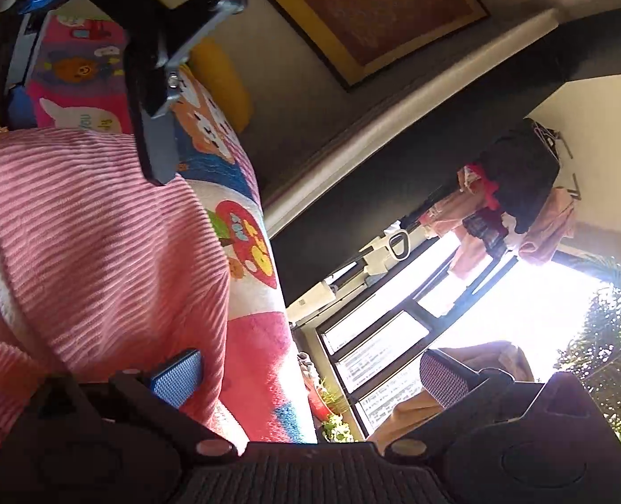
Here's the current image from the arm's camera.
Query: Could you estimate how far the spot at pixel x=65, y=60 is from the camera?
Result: Estimated at 36.0cm.
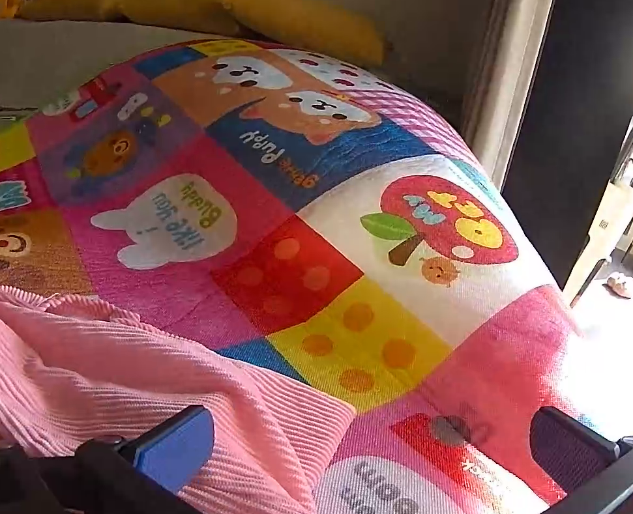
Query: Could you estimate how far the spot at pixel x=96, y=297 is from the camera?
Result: Estimated at 34.8cm.
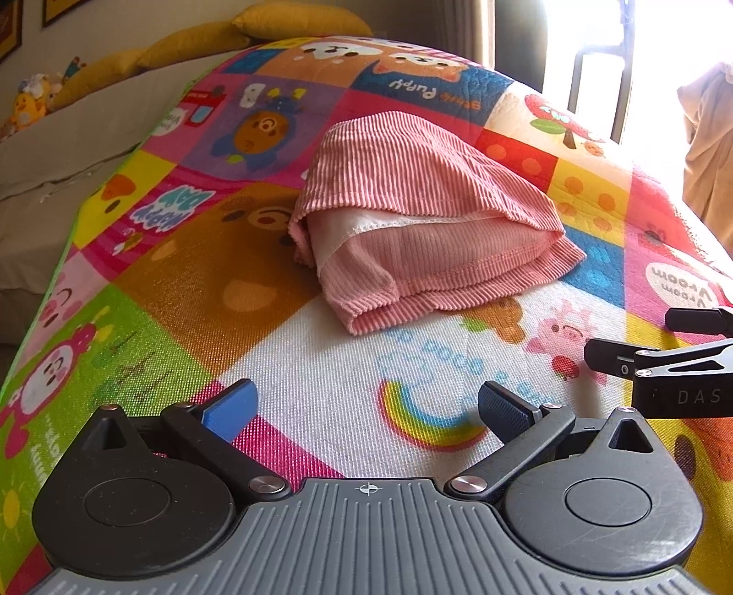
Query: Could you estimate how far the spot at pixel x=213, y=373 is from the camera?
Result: Estimated at 15.9cm.
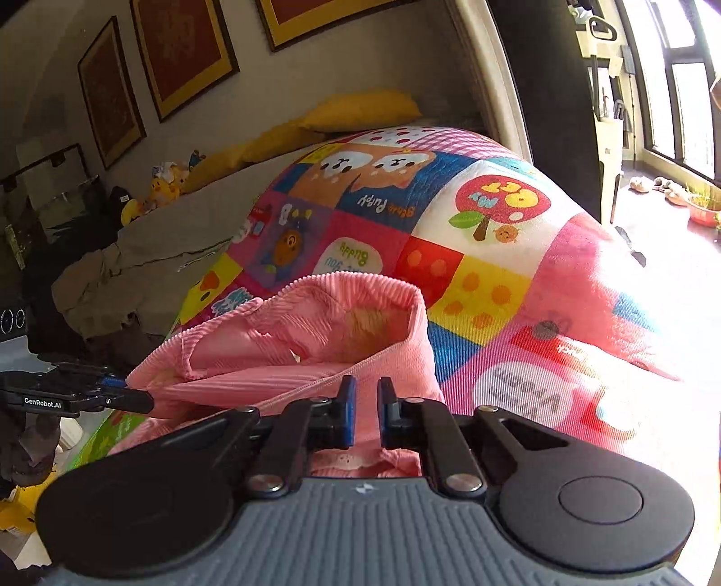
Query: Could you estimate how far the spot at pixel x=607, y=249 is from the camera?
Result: Estimated at 29.4cm.
